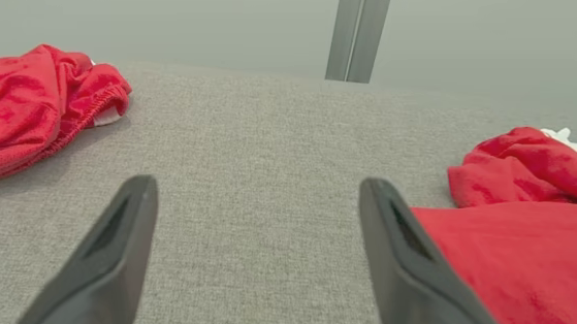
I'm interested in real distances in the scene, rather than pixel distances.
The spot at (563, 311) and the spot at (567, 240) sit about 2.0 in from each other.
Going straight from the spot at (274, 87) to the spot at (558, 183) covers 9.5 in.
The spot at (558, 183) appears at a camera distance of 12.9 in.
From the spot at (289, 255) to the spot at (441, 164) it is 6.1 in.
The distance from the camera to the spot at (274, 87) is 18.2 in.
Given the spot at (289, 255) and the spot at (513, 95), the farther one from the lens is the spot at (513, 95).
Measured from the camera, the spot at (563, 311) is 9.2 in away.
